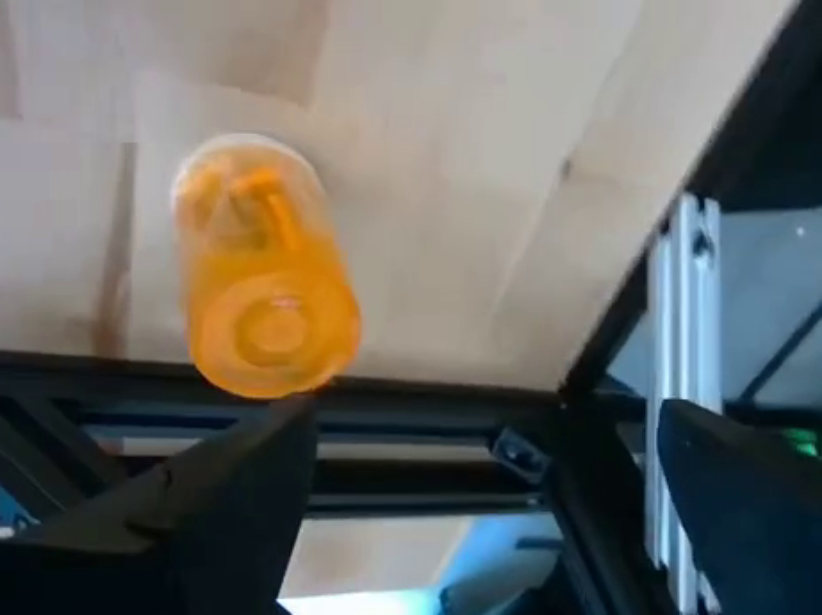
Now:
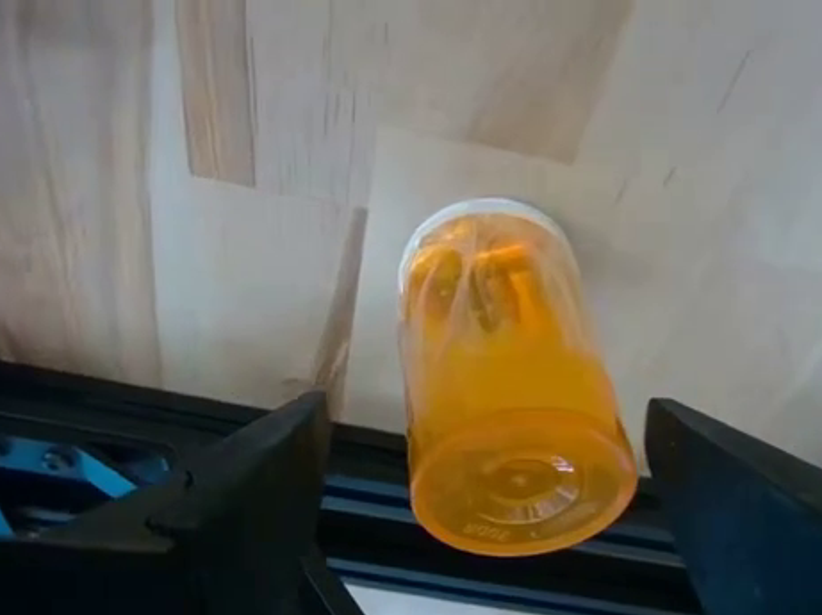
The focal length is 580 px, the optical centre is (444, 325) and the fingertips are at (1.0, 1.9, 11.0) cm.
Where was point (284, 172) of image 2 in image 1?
[49, 106]
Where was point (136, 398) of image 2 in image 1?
out of view
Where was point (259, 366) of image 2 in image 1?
[36, 309]
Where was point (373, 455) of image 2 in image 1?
[162, 383]
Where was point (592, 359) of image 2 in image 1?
[327, 242]
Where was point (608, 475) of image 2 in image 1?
[339, 310]
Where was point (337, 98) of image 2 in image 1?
[97, 42]
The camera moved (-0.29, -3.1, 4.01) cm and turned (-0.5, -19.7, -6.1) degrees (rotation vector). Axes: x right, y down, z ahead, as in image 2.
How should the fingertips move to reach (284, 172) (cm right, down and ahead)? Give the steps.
In image 1: (49, 106)
Lens distortion: small
Corrected for the turn = (49, 106) rotated by (0.5, 19.7, 6.1) degrees = (313, 106)
Parallax in y = 106 - 172 = -66 px
Pixels from centre = 106 - 325 = -219 px
Depth = (focal length * move down - pixels from centre * move ahead) / parallax = (580 * (-3.1) - (-219) * 4.01) / (-66) = (-1798 - (-878.19)) / (-66) = -919.81 / (-66) = 13.9 cm
Right of the camera = (x - centre x) * depth / focal length = (284 - 444) * 13.9 / 580 = -3.8 cm
Down from the camera = (y - centre y) * depth / focal length = (172 - 325) * 13.9 / 580 = -3.7 cm
From the fingertips = (right, down, depth) - fingertips = (-3.8, -3.7, 13.9) - (1.0, 1.9, 11.0) = (-4.8, -5.6, 2.9) cm
Is that point where the fingertips would close? no
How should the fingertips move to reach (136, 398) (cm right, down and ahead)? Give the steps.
In image 1: out of view, so can't triangulate
Depth by eye ~ 18.5 cm
Right of the camera = (x - centre x) * depth / focal length = (136 - 444) * 18.5 / 580 = -9.8 cm
Down from the camera = (y - centre y) * depth / focal length = (398 - 325) * 18.5 / 580 = 2.3 cm
From the fingertips = (right, down, depth) - fingertips = (-9.8, 2.3, 18.5) - (1.0, 1.9, 11.0) = (-10.8, 0.4, 7.5) cm
Is that point where the fingertips would close? no
